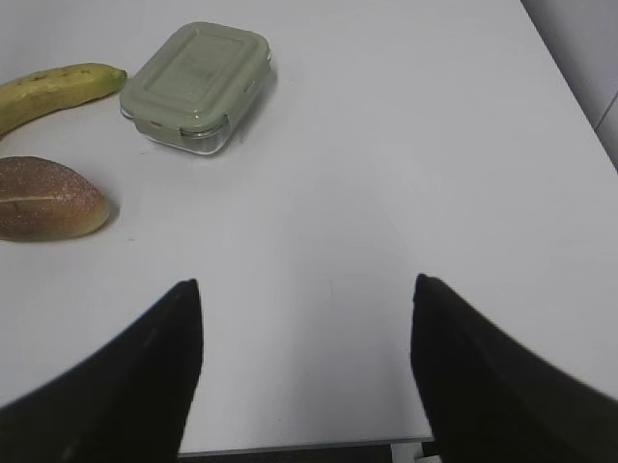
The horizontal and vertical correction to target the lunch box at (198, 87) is 8.9 cm to the left and 0.1 cm up.
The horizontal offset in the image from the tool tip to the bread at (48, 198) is 19.1 cm to the left.
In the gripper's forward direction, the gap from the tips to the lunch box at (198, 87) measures 33.2 cm.
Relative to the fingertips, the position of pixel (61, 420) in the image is lower.
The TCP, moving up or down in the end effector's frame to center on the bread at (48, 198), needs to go 6.6 cm down.
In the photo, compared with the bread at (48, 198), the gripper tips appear lower.
